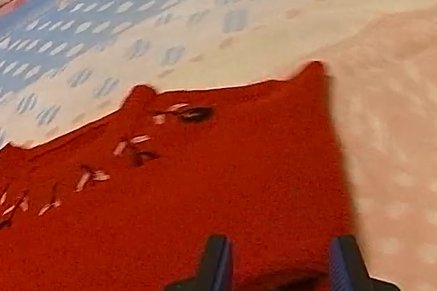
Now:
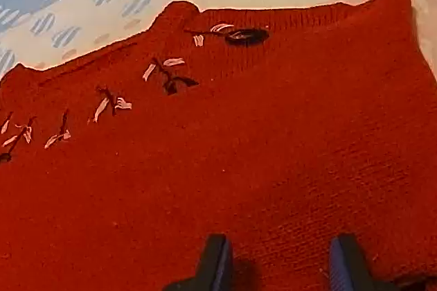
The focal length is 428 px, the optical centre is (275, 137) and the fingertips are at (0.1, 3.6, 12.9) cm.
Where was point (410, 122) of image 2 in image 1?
[313, 178]
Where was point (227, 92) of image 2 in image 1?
[182, 162]
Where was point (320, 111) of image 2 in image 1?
[249, 176]
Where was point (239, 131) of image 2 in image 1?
[193, 193]
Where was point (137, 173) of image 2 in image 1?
[115, 231]
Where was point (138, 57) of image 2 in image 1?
[111, 135]
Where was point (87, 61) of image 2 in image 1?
[68, 139]
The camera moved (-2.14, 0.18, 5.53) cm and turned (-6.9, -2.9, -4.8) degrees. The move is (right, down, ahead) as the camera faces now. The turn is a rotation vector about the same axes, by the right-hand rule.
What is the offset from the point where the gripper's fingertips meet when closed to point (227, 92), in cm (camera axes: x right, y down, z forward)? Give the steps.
In image 1: (182, 162)
Lens distortion: too large to triangulate
Depth ≈ 20.3 cm
Right of the camera = (x − centre x) × depth / focal length = (227 − 275) × 20.3 / 428 = -2.3 cm
Down from the camera = (y − centre y) × depth / focal length = (92 − 137) × 20.3 / 428 = -2.1 cm
Offset = (right, down, depth) − fingertips = (-2.3, -2.1, 20.3) − (0.1, 3.6, 12.9) = (-2.4, -5.7, 7.4) cm
Between the fingers? no
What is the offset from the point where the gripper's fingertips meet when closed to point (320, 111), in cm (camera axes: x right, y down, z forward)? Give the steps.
In image 1: (249, 176)
Lens distortion: small
Without the rotation = (249, 176) rotated by (6.9, 2.9, 4.8) degrees = (270, 123)
Disparity in x = 270 − 320 = -50 px
Pixels from centre = 270 − 275 = -5 px
Depth = (focal length × move right − pixels from centre × move ahead) / disparity = (428 × (-2.14) − (-5) × 5.53) / (-50) = (-915.92 − (-27.65)) / (-50) = -888.27 / (-50) = 17.8 cm
Right of the camera = (x − centre x) × depth / focal length = (320 − 275) × 17.8 / 428 = 1.9 cm
Down from the camera = (y − centre y) × depth / focal length = (111 − 137) × 17.8 / 428 = -1.1 cm
Offset = (right, down, depth) − fingertips = (1.9, -1.1, 17.8) − (0.1, 3.6, 12.9) = (1.8, -4.7, 4.9) cm
Between the fingers? no
